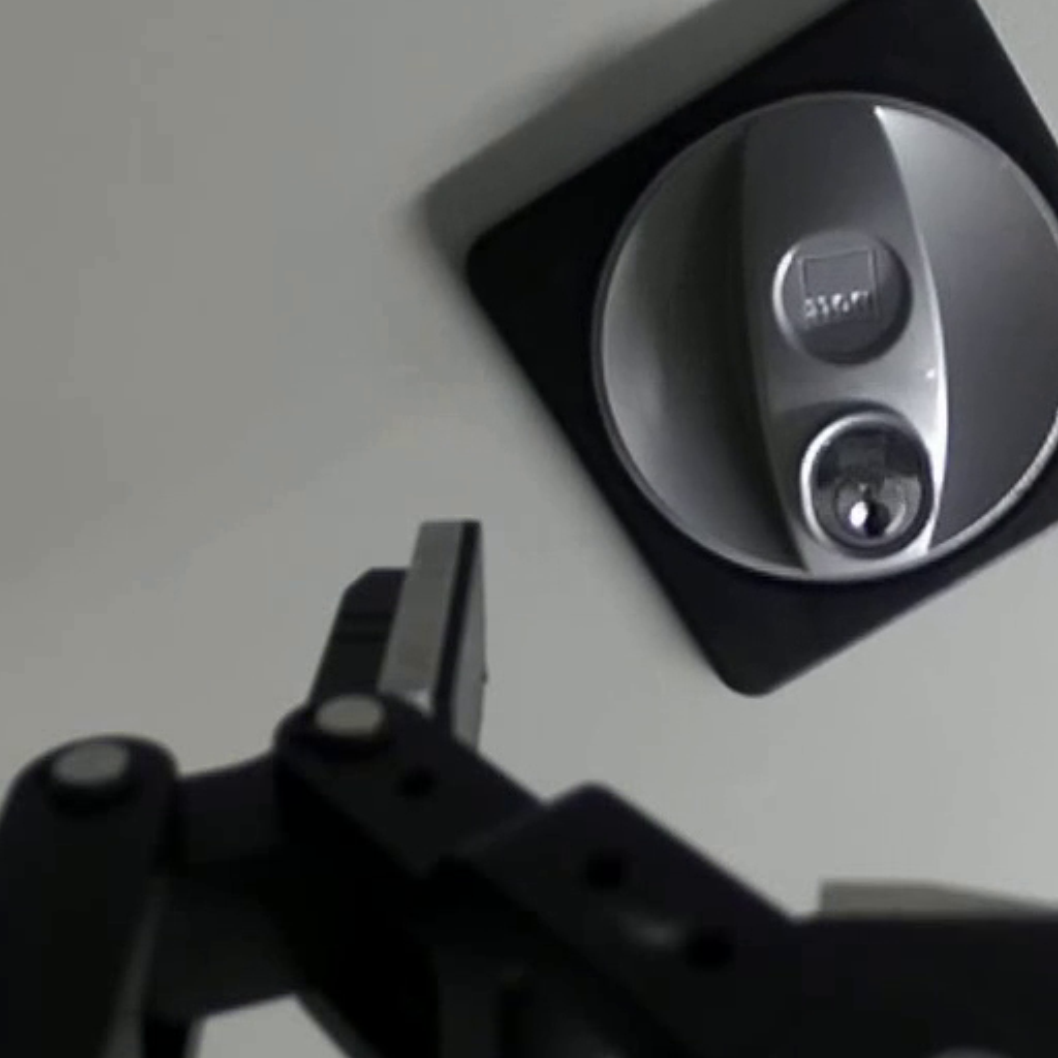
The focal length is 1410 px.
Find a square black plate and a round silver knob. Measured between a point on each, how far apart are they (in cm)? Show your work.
Square black plate: pixel (544, 273), depth ≈ 21.6 cm
Round silver knob: pixel (839, 339), depth ≈ 20.6 cm
Gap in the image plane ≈ 4.5 cm
Depth gap = 21.6 - 20.6 = 1.0 cm
Straight-line distance = sqrt(gap in the image plane^2 + depth gap^2) = sqrt(4.5^2 + 1.0^2) = 4.6 cm
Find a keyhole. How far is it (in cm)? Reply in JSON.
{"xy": [868, 509], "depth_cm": 21.0}
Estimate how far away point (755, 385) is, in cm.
20.8
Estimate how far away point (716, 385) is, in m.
0.216
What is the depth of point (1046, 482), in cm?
21.9
